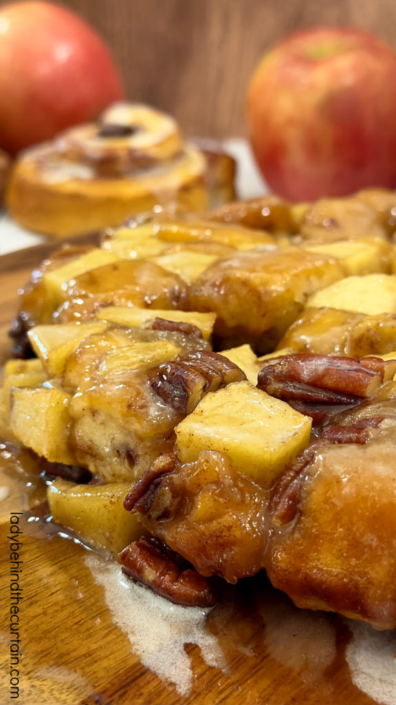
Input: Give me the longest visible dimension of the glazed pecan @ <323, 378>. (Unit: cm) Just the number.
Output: 2.7
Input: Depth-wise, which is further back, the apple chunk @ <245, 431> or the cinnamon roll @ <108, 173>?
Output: cinnamon roll
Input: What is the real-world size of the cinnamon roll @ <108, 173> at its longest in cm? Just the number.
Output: 8.5
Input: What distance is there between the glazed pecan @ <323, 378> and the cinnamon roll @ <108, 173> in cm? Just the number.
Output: 23.3
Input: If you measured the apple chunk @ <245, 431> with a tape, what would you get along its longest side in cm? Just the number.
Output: 2.5
